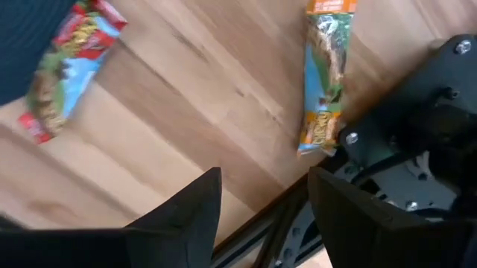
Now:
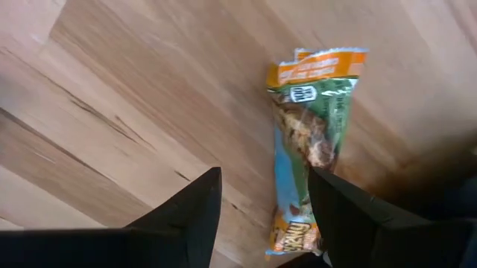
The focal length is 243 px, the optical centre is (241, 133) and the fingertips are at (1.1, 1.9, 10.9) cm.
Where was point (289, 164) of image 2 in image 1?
[316, 70]
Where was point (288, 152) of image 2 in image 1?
[315, 60]
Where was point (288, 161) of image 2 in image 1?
[315, 68]
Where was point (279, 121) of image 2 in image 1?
[313, 35]
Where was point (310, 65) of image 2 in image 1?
[329, 2]
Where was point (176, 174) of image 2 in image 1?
[235, 92]
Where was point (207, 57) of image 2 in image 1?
[266, 2]
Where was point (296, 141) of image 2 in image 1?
[322, 47]
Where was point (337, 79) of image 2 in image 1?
[343, 13]
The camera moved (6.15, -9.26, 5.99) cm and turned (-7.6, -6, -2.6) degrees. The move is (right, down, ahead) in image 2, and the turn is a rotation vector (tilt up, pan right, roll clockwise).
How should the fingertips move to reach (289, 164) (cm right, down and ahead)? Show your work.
In image 1: (316, 70)
Lens distortion: small
Without the rotation = (316, 70) rotated by (7.6, 6, 2.6) degrees = (353, 35)
Shift in y = 35 - 164 = -129 px
Pixels from centre = 35 - 133 = -98 px
Depth = (focal length × move down - pixels from centre × move ahead) / shift = (243 × (-9.26) - (-98) × 5.99) / (-129) = (-2250.18 - (-587.02)) / (-129) = -1663.16 / (-129) = 12.9 cm
Right of the camera = (x - centre x) × depth / focal length = (289 - 241) × 12.9 / 243 = 2.5 cm
Down from the camera = (y - centre y) × depth / focal length = (164 - 133) × 12.9 / 243 = 1.6 cm
Offset = (right, down, depth) - fingertips = (2.5, 1.6, 12.9) - (1.1, 1.9, 10.9) = (1.4, -0.3, 2.0) cm
Would closing now pinch that exact spot? no
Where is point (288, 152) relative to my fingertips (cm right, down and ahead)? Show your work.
In image 1: (315, 60)
Lens distortion: small
Without the rotation = (315, 60) rotated by (7.6, 6, 2.6) degrees = (353, 24)
Shift in y = 24 - 152 = -128 px
Pixels from centre = 24 - 133 = -109 px
Depth = (focal length × move down - pixels from centre × move ahead) / shift = (243 × (-9.26) - (-109) × 5.99) / (-128) = (-2250.18 - (-652.91)) / (-128) = -1597.27 / (-128) = 12.5 cm
Right of the camera = (x - centre x) × depth / focal length = (288 - 241) × 12.5 / 243 = 2.4 cm
Down from the camera = (y - centre y) × depth / focal length = (152 - 133) × 12.5 / 243 = 1.0 cm
Offset = (right, down, depth) - fingertips = (2.4, 1.0, 12.5) - (1.1, 1.9, 10.9) = (1.3, -0.9, 1.6) cm
Would closing now pinch that exact spot? no
